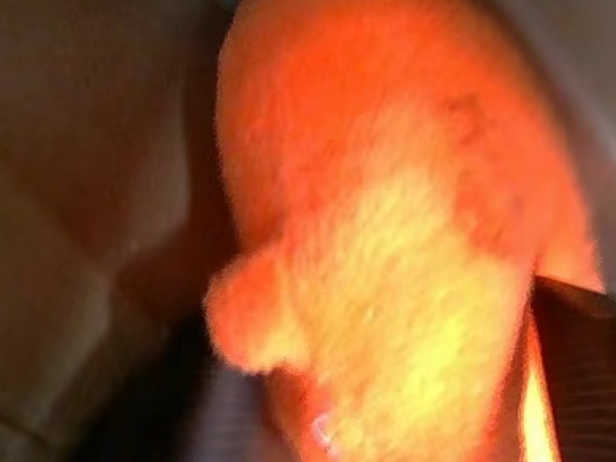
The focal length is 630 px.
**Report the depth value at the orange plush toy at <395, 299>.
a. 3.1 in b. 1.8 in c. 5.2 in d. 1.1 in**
a

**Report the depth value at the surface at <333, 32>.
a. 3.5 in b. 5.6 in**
a

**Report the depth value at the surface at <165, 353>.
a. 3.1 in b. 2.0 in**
a

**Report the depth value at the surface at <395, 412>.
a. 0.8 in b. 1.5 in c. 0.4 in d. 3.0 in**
d

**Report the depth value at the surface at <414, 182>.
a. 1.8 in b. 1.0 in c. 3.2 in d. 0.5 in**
c

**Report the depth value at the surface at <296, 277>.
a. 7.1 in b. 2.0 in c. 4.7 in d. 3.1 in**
d

